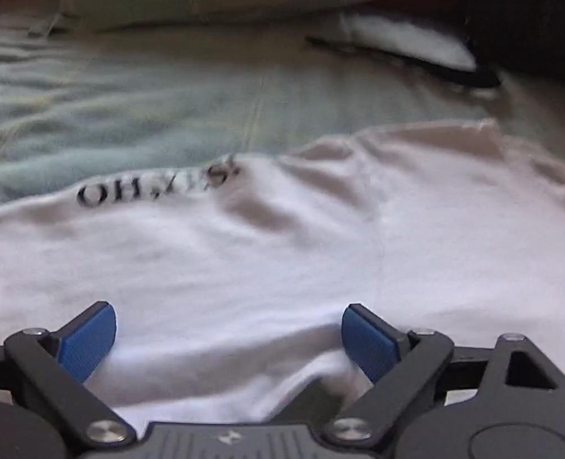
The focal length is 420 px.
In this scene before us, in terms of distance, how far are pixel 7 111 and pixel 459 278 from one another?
1.024 ft

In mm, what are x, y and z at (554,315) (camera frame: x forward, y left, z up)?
(180, -143, -45)

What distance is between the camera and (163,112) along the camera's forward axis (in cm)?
26.8

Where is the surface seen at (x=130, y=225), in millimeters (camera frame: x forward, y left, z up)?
(195, 74, 1)

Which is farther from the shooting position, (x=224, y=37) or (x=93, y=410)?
(x=224, y=37)

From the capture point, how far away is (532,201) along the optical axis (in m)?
0.247

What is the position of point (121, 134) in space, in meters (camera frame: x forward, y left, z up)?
(0.245, 0.101, 0.060)

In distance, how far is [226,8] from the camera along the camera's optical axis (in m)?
0.379

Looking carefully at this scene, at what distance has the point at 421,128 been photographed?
276 mm

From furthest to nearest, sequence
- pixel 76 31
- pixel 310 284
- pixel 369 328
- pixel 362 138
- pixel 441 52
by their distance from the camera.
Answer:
1. pixel 441 52
2. pixel 76 31
3. pixel 362 138
4. pixel 310 284
5. pixel 369 328

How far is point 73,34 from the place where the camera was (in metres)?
0.352

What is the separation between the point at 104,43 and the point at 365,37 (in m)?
0.268

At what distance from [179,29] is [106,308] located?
0.341 meters

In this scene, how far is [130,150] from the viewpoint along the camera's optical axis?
0.235 m

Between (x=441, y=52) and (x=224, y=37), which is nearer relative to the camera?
(x=224, y=37)

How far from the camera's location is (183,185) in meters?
0.221

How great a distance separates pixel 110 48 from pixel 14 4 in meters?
0.264

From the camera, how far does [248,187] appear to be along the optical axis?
0.225m

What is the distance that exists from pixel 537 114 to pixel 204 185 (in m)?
0.344

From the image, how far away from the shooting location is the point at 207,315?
6.58 inches

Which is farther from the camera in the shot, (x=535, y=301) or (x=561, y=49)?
(x=561, y=49)

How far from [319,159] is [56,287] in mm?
161

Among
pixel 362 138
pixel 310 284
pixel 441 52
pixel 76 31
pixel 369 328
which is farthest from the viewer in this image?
pixel 441 52
